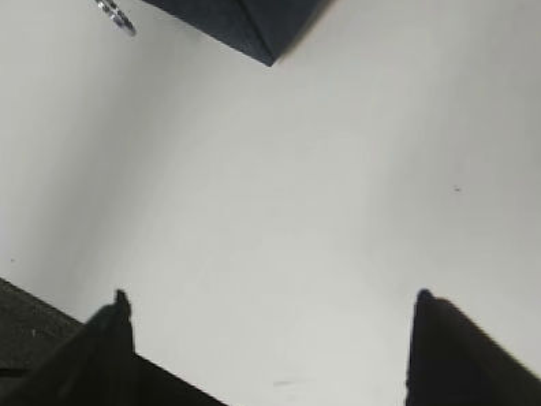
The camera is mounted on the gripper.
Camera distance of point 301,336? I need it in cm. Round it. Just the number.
33
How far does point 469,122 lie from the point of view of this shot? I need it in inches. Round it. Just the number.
12
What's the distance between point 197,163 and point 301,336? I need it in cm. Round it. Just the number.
10
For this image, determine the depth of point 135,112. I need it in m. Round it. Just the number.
0.37
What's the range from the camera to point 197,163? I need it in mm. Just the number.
354
